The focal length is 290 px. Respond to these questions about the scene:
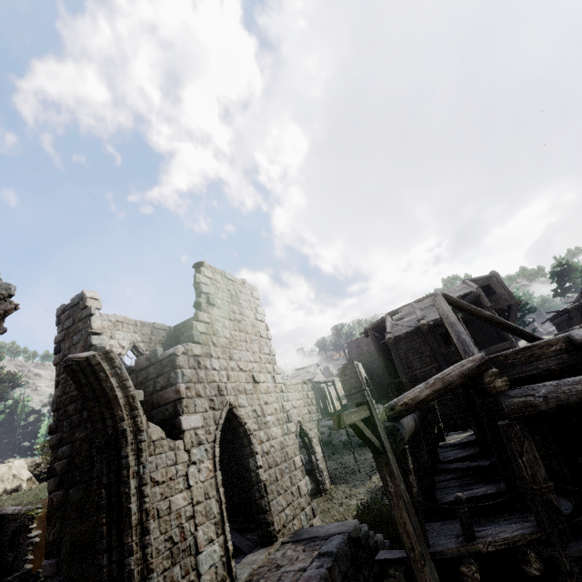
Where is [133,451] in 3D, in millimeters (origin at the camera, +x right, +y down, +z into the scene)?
(-3289, 3346, 6066)

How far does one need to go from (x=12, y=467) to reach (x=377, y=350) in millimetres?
35368

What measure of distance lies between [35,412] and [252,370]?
52956 millimetres

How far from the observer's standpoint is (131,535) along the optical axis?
17.7ft

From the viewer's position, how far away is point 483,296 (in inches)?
866

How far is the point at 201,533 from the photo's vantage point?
6.66 metres

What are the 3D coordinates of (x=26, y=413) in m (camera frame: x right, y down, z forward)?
(-40.11, 18.57, 44.19)

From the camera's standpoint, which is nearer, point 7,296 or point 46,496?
point 7,296

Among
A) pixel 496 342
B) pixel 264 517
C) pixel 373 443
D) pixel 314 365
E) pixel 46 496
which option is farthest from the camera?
pixel 314 365

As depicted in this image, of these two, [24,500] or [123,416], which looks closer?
[123,416]

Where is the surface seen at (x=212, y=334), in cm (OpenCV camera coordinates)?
(-277, 152, 1023)

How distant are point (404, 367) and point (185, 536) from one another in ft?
58.1

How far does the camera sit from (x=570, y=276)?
42.5m

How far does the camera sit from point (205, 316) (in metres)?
10.3

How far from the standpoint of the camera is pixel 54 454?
31.5ft

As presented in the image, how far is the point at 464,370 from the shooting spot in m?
6.25

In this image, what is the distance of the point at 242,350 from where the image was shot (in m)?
11.4

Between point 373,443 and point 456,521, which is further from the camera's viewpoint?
point 456,521

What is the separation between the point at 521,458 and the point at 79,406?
1205cm

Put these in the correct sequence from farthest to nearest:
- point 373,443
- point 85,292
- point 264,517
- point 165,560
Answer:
point 85,292, point 264,517, point 165,560, point 373,443

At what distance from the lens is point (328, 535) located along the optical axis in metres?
8.10

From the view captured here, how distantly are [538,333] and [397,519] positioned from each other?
6866 cm

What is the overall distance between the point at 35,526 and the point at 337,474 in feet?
47.4
